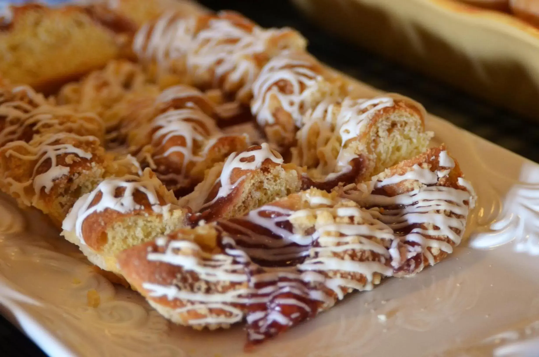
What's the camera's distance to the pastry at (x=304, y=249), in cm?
29 cm.
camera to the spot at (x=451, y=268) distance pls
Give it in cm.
30 cm.
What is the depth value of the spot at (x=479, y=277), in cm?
30 cm.
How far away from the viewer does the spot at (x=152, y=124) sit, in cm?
36 cm.
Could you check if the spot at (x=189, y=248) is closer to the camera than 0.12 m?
No.
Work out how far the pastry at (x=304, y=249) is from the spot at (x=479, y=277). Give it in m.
0.07 m.
